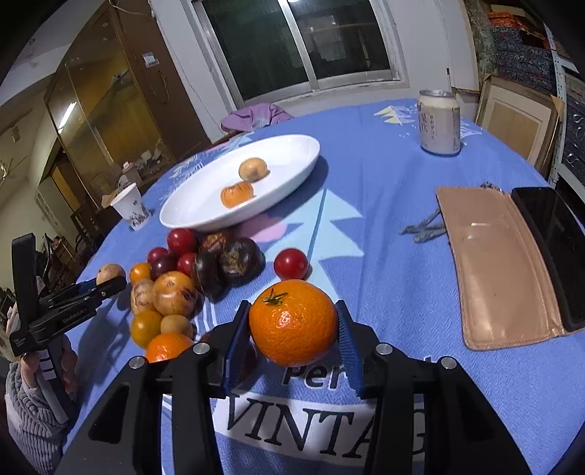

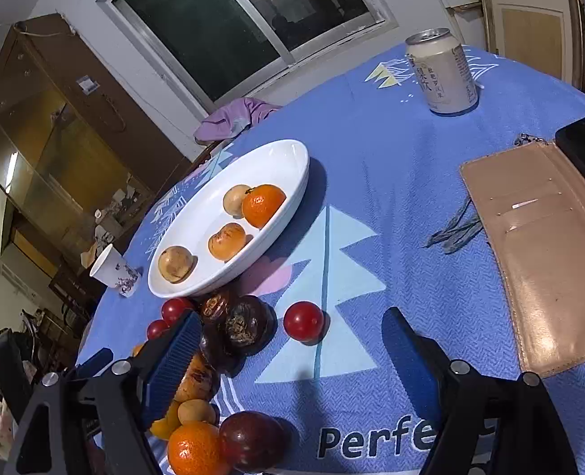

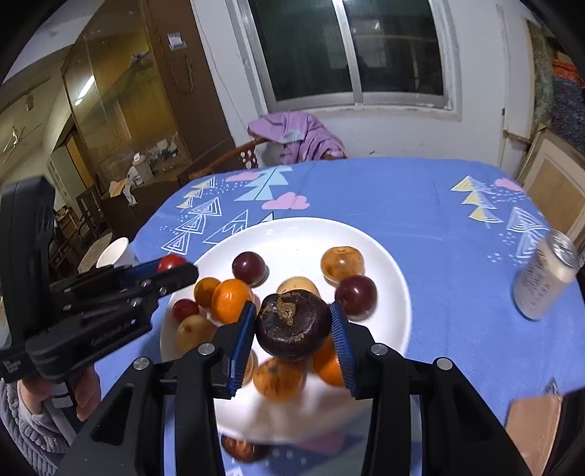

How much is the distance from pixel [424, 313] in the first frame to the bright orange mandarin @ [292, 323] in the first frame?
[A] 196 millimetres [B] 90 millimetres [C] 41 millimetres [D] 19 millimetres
B
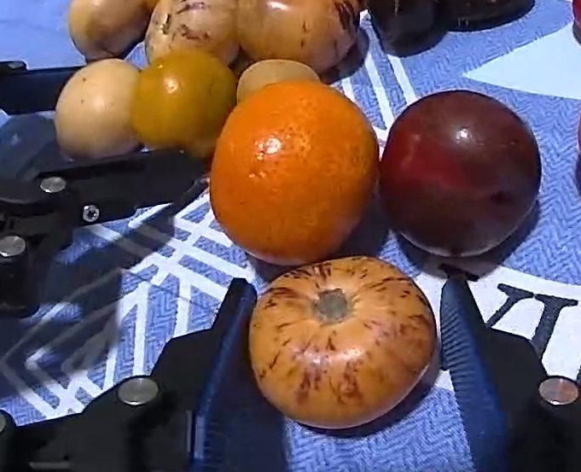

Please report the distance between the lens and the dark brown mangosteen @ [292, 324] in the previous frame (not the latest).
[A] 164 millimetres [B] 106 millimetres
B
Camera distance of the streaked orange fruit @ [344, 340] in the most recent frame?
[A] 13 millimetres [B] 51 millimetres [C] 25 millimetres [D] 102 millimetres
D
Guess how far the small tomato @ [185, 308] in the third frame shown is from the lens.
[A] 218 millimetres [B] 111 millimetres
A
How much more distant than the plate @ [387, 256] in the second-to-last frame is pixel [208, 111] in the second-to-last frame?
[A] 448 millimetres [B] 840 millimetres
B
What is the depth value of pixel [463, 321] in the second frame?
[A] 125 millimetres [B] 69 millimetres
A
